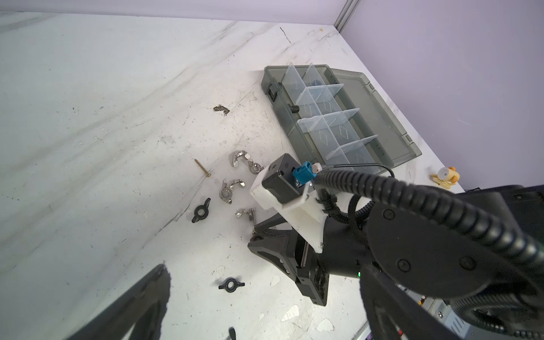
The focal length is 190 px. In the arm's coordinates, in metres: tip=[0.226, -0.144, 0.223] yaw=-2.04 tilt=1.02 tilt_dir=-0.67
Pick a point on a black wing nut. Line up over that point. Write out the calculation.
Black wing nut: at (231, 284)
Where the gripper would land: (218, 284)
Offset right in the image ≈ 0.017 m
Offset up in the image ≈ -0.001 m
Image right, in the arm's axes = (cos(yaw), sin(yaw)) = (cos(-2.04), sin(-2.04)) = (-0.452, -0.892)
Image up, in the arm's axes = (-sin(yaw), cos(yaw)) = (0.892, -0.452)
Move = offset right × image right + offset up × image up = 0.017 × (-0.452, -0.892) + (-0.001) × (0.892, -0.452) = (-0.009, -0.015) m
Goal = tip + move = (0.226, -0.144) + (-0.009, -0.015) = (0.217, -0.159) m
Length of the move = √((-0.009)² + (-0.015)²) = 0.017 m
Lined up before moving (within 0.02 m)? 0.017 < 0.02, so yes
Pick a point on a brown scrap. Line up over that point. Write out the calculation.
Brown scrap: at (220, 108)
Where the gripper would land: (218, 284)
Offset right in the image ≈ -0.032 m
Offset up in the image ≈ 0.292 m
Image right, in the arm's axes = (cos(yaw), sin(yaw)) = (cos(-2.04), sin(-2.04)) = (-0.452, -0.892)
Image up, in the arm's axes = (-sin(yaw), cos(yaw)) = (0.892, -0.452)
Move = offset right × image right + offset up × image up = -0.032 × (-0.452, -0.892) + 0.292 × (0.892, -0.452) = (0.275, -0.103) m
Goal = tip + move = (0.226, -0.144) + (0.275, -0.103) = (0.501, -0.247) m
Length of the move = √(0.275² + (-0.103)²) = 0.294 m
Lined up before moving (within 0.02 m)? 0.294 ≥ 0.02, so no
